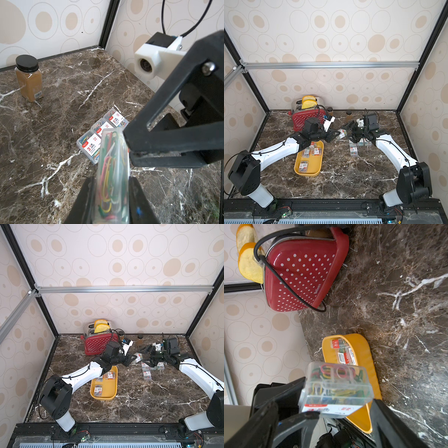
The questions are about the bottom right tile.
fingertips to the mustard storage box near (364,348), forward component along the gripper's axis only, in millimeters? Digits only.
198
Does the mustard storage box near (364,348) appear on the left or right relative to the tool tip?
right
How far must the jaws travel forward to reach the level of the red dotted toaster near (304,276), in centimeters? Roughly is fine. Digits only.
28
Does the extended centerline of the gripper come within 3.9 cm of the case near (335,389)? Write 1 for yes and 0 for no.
1
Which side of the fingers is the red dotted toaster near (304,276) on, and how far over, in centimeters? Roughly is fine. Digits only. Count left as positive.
5
